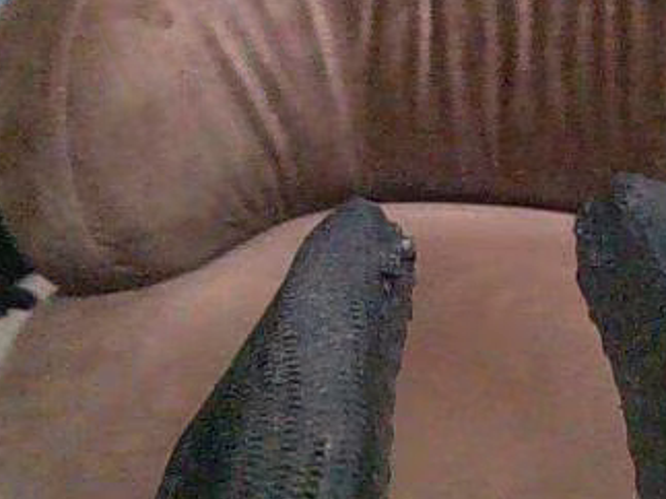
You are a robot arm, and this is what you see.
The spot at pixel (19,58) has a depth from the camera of seventy centimetres.
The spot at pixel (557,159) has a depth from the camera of eighty-one centimetres.
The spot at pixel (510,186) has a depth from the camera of eighty-four centimetres.
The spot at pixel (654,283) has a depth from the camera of eight centimetres.
